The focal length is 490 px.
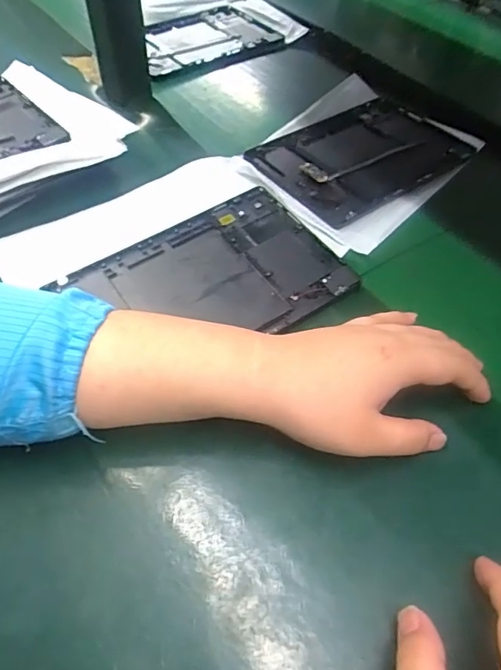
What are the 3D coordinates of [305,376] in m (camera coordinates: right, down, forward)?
(0.034, 0.026, 0.301)

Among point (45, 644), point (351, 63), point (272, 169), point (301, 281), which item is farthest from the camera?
point (351, 63)

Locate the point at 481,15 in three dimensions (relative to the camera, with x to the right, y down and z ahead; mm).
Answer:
(418, -577, 881)

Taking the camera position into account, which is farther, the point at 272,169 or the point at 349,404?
the point at 272,169

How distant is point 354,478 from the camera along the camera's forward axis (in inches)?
12.93

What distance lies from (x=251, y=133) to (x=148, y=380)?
399 millimetres

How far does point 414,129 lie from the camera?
2.048 feet

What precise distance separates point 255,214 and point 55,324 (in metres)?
0.241

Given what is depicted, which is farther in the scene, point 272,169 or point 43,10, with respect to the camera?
point 43,10

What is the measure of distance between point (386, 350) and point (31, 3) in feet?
2.855

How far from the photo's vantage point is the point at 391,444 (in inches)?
12.30

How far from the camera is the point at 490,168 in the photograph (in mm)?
639

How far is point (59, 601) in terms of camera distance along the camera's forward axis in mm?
284

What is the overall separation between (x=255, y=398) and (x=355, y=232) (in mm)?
249

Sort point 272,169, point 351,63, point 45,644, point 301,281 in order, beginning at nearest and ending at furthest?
point 45,644
point 301,281
point 272,169
point 351,63

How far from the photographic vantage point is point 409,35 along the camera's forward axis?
94.9cm

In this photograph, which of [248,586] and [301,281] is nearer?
[248,586]

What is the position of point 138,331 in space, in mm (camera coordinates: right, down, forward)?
(-71, -2, 309)

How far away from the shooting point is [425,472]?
0.330 meters

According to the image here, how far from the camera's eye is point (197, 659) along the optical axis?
0.271 metres

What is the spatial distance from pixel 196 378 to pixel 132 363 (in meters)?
0.040

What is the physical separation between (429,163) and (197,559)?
1.604ft

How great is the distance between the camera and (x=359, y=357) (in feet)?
1.013
